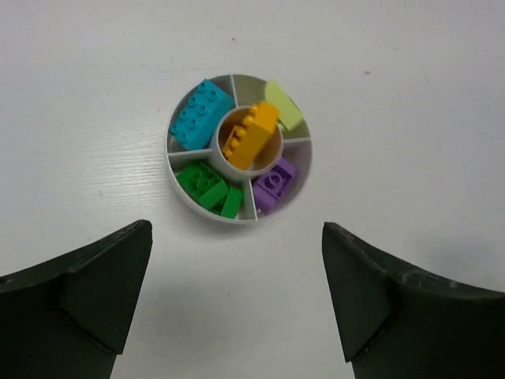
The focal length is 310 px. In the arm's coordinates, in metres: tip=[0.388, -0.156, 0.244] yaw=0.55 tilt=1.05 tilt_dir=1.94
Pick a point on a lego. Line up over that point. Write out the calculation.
Lego: pixel (193, 128)
Spot straight below the gripper: (187, 231)
Gap right in the picture: about -0.007 m
Gap up in the picture: about 0.091 m
Picture right, in the arm's axes = (cos(yaw), sin(yaw)) = (cos(0.55), sin(0.55)) = (0.853, 0.523)
Picture up, in the arm's axes = (-sin(yaw), cos(yaw)) = (-0.523, 0.853)
Move = gap right * picture right + gap up * picture up = -0.007 * (0.853, 0.523) + 0.091 * (-0.523, 0.853) = (-0.054, 0.074) m
New position = tip + move = (0.388, -0.156) + (-0.054, 0.074) = (0.334, -0.082) m
Distance to move = sqrt((-0.054)^2 + 0.074^2) = 0.092 m
Lined up before moving (within 0.02 m)? 0.092 >= 0.02, so no
